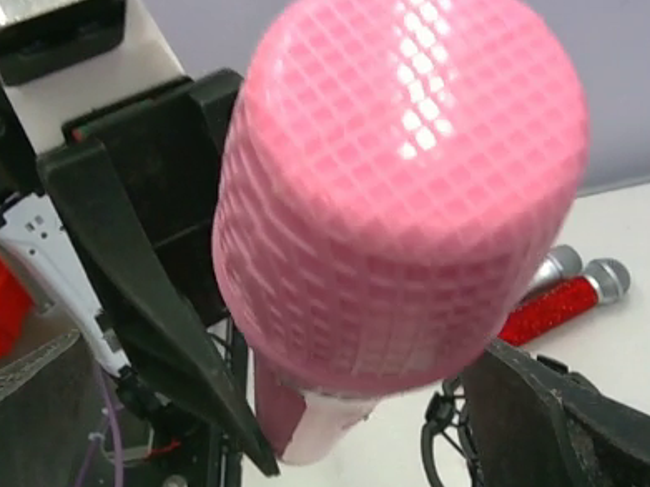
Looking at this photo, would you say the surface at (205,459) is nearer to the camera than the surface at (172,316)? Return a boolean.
False
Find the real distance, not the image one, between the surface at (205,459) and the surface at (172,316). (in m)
About 0.561 metres.
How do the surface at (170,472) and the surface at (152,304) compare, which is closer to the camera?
The surface at (152,304), by the look of it.
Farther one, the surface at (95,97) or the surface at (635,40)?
The surface at (635,40), it's more distant.
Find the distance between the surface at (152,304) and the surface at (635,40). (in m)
roughly 0.767 metres
